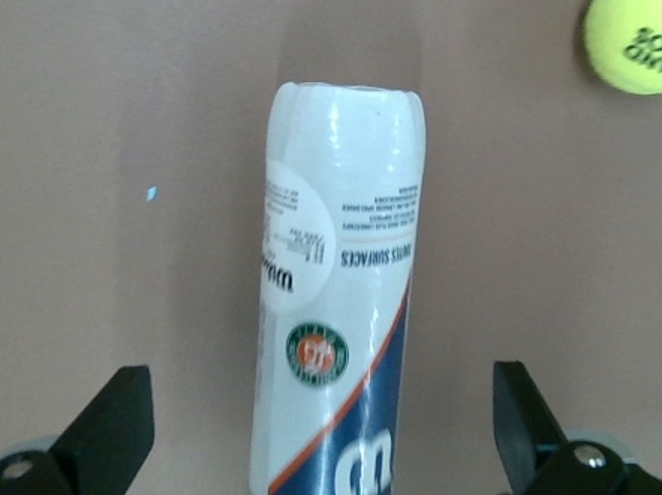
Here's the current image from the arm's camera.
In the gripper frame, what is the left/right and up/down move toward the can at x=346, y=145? 0.5 centimetres right, then 5.7 centimetres up
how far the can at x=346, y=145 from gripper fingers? 10.6 centimetres
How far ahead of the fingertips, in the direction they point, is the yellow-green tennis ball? 12.3 centimetres
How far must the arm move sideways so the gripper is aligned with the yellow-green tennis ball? 15.4 centimetres right
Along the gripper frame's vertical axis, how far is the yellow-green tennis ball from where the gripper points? 11.1 centimetres up
